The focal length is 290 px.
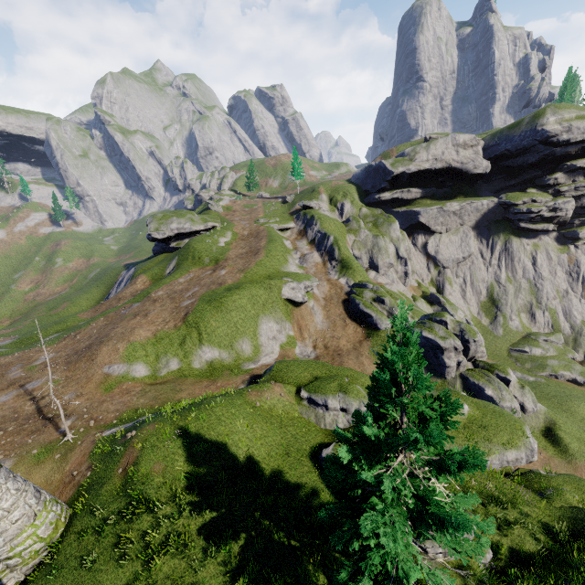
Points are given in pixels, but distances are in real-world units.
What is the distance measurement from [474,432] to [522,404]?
14.7 metres

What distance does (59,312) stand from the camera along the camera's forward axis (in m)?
57.5

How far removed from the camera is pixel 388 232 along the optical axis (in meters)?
56.9

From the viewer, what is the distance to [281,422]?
68.7 feet

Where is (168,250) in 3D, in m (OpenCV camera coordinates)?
(-24.51, -8.23, 57.88)

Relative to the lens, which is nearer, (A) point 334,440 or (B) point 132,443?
(B) point 132,443

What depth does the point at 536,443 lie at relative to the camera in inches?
749

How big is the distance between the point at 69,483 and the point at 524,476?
1102 inches

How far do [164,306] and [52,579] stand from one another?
25.4 metres

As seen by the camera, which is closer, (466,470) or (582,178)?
(466,470)

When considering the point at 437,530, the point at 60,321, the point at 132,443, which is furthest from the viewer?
the point at 60,321

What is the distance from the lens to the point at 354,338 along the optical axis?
1401 inches

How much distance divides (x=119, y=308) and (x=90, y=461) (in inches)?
920

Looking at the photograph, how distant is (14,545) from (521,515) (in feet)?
79.5

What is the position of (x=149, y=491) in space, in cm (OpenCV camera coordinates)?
(-739, 1026, 1510)

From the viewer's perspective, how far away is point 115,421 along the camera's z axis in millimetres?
22234

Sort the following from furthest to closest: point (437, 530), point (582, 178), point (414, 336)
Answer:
point (582, 178) → point (437, 530) → point (414, 336)

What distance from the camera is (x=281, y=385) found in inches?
920

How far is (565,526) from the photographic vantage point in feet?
46.6

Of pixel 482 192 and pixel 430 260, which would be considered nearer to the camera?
pixel 430 260

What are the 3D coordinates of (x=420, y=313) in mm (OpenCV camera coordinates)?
(19794, 3335, 45406)

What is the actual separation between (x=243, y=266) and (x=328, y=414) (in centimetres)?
2517

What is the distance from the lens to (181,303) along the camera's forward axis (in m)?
35.1
